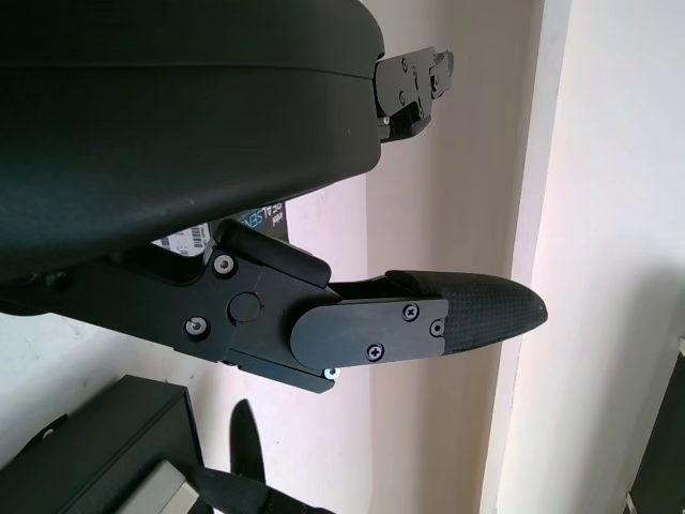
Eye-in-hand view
Is distance camera to point [180, 411] smaller than 30 centimetres?
Answer: yes
How far is point [425, 154] from where the picture was taken?
Answer: 40.7 centimetres
Need the farther of point [618, 493] and point [614, 217] from the camera.
Answer: point [618, 493]
Can you tell if point [480, 189] is more than 20 centimetres away from the camera?
Answer: yes
What's the depth to point [595, 191]?
Answer: 37.5 centimetres
